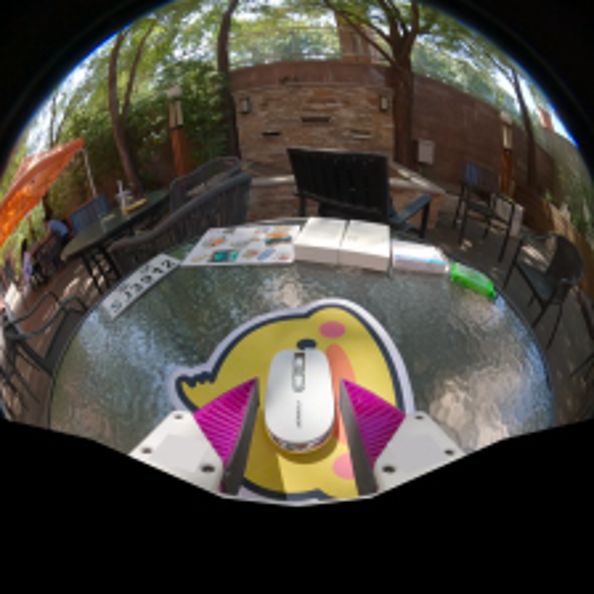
the spot at <168, 173> range from camera = 3.00 m.
range the spot at <144, 385> to the spot at <149, 380> = 0.01 m.
the spot at <144, 385> camera distance = 0.21 m.
range to the spot at <322, 157> = 0.77 m.
farther object (the spot at <285, 149> | the spot at <369, 330>) = The spot at <285, 149>.
camera range to the spot at <478, 239> = 1.94 m.
dist the spot at <168, 173> to the spot at <478, 239> = 4.53 m.
